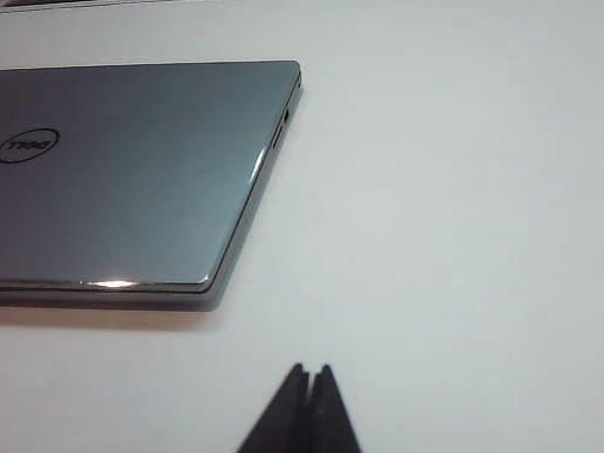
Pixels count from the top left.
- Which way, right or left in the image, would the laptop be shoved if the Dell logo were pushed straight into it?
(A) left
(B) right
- (B) right
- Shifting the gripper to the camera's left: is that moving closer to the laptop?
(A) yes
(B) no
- (A) yes
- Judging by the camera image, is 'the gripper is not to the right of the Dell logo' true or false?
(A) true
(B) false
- (B) false
